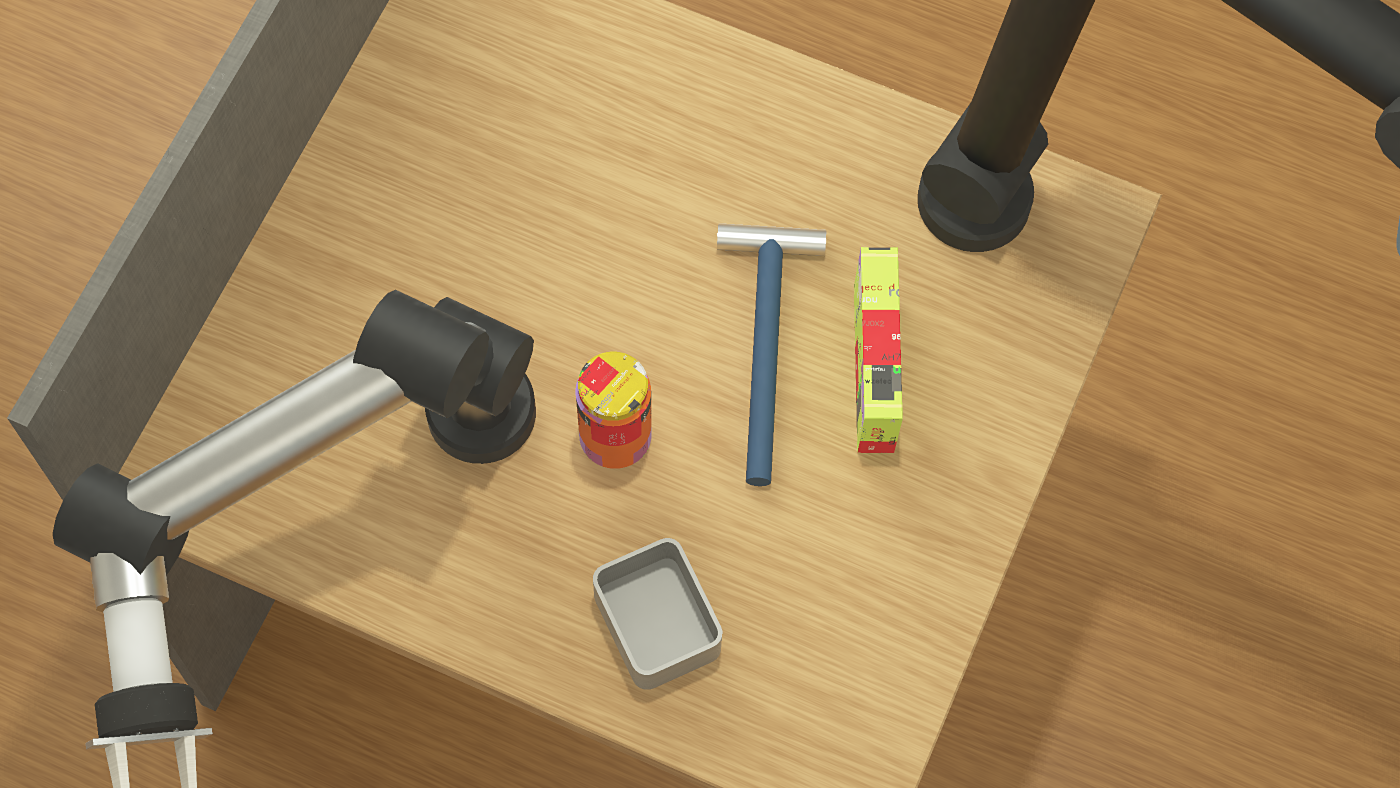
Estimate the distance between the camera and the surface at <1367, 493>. 3.14 m
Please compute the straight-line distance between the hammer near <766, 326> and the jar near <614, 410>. 0.23 m
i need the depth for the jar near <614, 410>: 2.25 m
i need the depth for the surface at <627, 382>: 2.26 m
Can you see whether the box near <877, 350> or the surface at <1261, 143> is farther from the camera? The surface at <1261, 143>
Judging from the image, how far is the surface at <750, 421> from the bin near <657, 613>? 0.21 m
